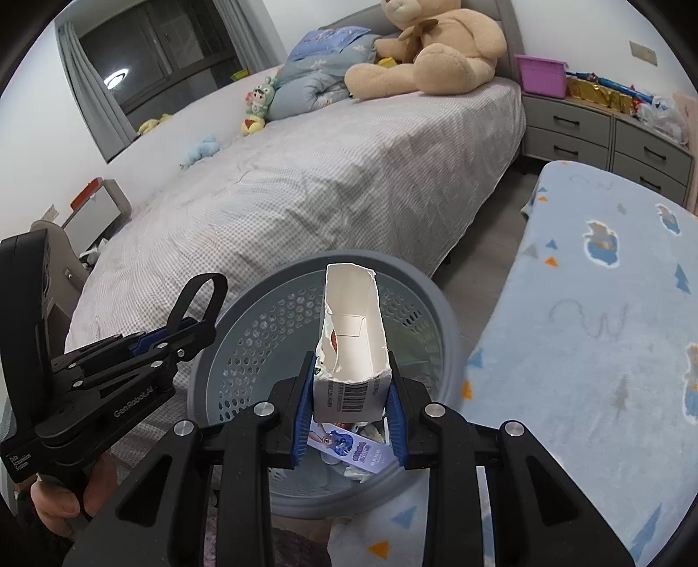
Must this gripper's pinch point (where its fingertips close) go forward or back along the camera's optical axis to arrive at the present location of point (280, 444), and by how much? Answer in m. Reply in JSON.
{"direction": "back", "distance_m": 0.063}

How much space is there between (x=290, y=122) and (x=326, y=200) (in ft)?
3.024

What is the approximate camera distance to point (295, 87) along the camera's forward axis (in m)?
1.063

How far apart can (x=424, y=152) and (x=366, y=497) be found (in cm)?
59.0

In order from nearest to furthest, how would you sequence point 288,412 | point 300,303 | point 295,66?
point 288,412 < point 300,303 < point 295,66

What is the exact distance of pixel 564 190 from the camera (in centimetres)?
28.5

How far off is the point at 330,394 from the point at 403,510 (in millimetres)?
123

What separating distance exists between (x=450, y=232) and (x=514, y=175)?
0.812 m

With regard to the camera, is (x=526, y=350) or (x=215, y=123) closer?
(x=526, y=350)

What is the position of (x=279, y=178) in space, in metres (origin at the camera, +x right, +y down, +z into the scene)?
(-0.117, -0.190, 0.408)

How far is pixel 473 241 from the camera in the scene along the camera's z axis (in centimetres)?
86.7

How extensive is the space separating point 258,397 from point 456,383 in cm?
25.2

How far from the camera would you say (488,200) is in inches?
39.16

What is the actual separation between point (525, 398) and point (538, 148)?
130.3 cm

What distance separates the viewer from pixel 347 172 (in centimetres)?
41.0

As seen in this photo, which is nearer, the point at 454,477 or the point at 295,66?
the point at 454,477

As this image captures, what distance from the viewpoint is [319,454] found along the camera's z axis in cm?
37.4

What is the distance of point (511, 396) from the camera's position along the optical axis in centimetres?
16.1

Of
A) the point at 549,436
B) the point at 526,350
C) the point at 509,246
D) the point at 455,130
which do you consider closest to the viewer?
the point at 549,436

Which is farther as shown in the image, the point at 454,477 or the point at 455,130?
the point at 455,130

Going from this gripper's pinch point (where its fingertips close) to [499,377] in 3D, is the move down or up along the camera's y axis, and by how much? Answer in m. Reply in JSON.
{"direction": "down", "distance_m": 0.028}

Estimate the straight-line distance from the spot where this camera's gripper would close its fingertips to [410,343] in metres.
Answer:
0.194

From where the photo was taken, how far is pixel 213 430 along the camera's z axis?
7.0 cm

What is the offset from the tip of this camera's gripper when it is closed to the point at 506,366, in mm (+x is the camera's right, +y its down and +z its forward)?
(121, 22, 49)

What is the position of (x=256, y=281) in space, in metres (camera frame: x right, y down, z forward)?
(-0.110, -0.013, 0.304)

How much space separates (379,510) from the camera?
13.7 cm

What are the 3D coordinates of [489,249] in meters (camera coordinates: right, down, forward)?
(0.478, -0.147, 0.821)
